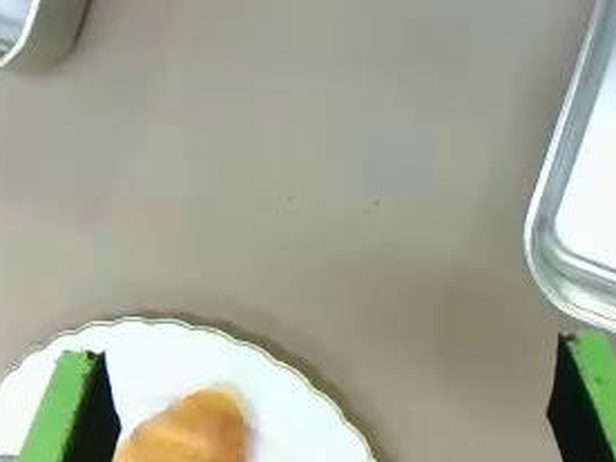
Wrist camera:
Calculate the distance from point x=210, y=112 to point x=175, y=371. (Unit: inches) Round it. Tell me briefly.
Measured in 3D, the distance from point x=210, y=112 to point x=175, y=371 is 5 in.
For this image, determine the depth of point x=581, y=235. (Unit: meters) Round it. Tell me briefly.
Measured from the camera, point x=581, y=235 is 0.32 m away.
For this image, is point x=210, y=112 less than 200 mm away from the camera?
no
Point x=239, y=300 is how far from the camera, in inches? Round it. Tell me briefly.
Relative to the camera, point x=239, y=300 sits at a depth of 14 in.
